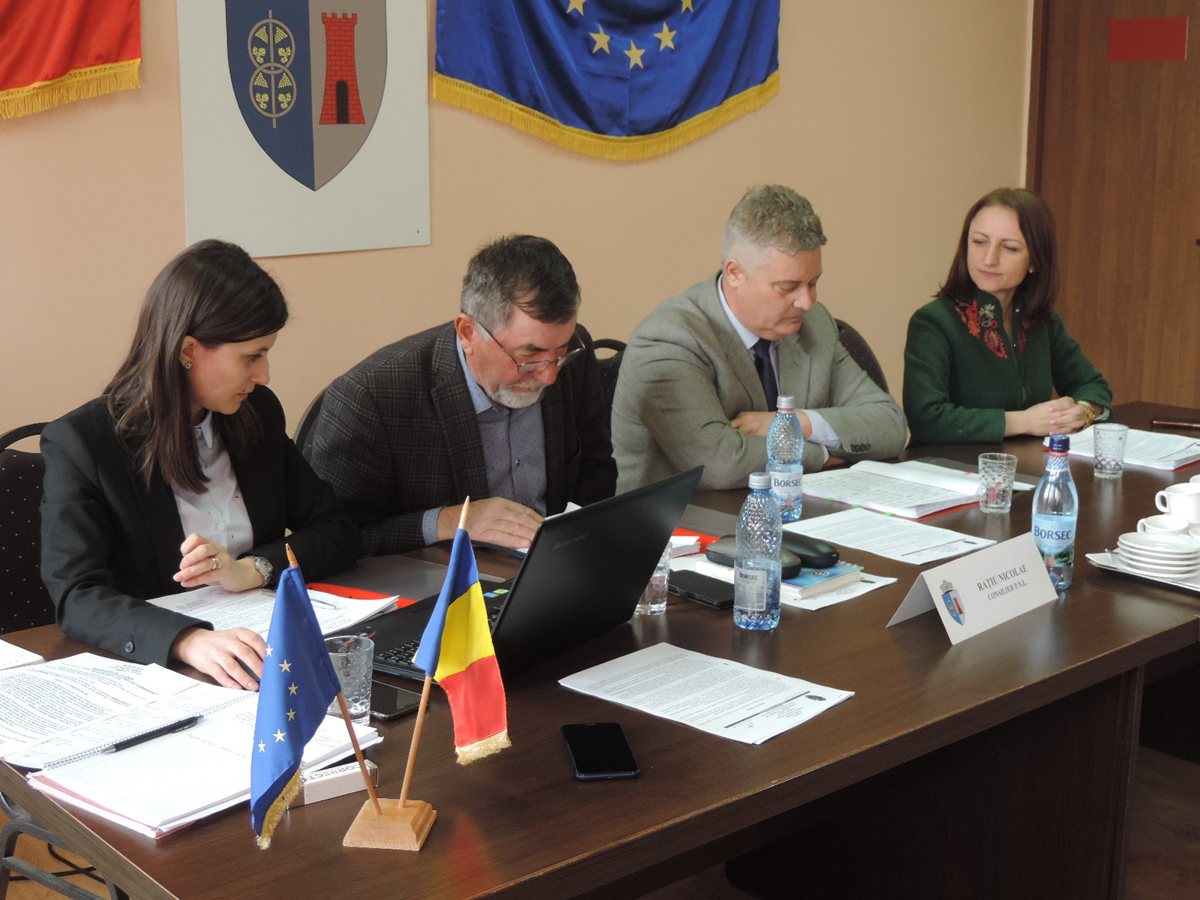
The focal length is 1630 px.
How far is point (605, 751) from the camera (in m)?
1.798
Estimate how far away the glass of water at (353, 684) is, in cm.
189.7
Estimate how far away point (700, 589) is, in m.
2.423
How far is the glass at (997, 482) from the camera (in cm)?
290.1
